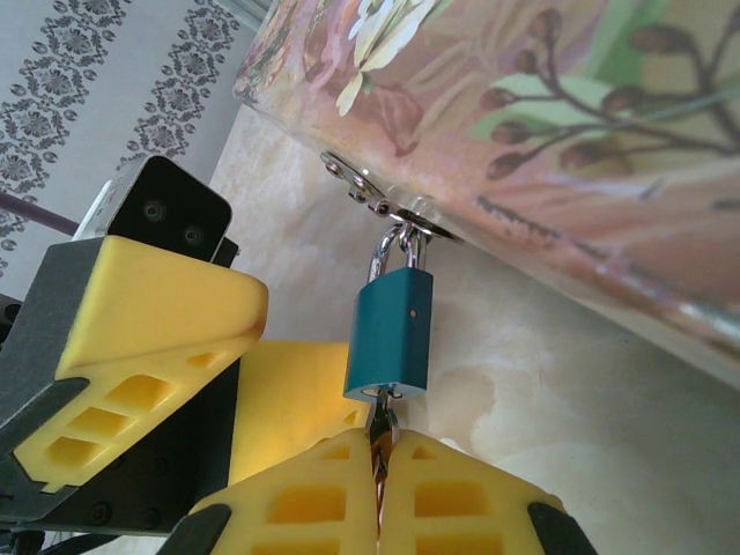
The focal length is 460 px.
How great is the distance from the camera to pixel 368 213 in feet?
0.774

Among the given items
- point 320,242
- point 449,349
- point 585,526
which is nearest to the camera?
point 585,526

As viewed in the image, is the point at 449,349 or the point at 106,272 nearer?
the point at 106,272

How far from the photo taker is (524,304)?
0.139 m

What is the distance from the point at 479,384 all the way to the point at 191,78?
0.675 m

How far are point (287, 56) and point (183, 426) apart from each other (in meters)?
0.127

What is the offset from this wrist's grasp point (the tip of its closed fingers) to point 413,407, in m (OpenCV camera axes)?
(0.015, 0.009, 0.068)

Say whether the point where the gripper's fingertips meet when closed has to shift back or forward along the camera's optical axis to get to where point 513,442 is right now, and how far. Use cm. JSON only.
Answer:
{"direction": "forward", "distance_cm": 3.2}

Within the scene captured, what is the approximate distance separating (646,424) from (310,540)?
0.270 ft

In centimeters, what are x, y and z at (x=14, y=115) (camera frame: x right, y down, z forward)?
(-43.1, -20.3, 54.5)

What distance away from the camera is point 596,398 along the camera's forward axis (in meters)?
0.112

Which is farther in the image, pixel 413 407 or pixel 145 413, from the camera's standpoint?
pixel 413 407

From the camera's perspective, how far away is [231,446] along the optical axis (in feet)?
0.482

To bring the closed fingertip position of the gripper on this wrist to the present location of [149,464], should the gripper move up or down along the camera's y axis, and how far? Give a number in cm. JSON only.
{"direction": "down", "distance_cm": 2.3}

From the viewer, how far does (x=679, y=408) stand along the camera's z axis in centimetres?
9.8

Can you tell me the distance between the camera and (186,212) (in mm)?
181

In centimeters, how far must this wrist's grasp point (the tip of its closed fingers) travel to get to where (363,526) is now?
3.5

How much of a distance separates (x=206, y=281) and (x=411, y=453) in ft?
0.181

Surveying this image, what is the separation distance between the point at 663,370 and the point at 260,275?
0.267m

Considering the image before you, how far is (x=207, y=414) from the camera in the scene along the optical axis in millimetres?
163

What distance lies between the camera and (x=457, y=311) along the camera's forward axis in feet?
0.527

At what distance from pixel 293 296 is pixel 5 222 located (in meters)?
0.487

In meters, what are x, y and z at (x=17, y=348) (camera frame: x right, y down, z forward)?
(-0.076, 0.014, 0.097)

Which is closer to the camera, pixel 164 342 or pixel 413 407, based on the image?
pixel 164 342

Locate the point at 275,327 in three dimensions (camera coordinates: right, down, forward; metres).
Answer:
(-0.057, 0.028, 0.276)

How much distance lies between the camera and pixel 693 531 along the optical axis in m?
0.089

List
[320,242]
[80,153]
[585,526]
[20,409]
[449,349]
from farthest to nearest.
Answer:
[80,153]
[320,242]
[449,349]
[585,526]
[20,409]
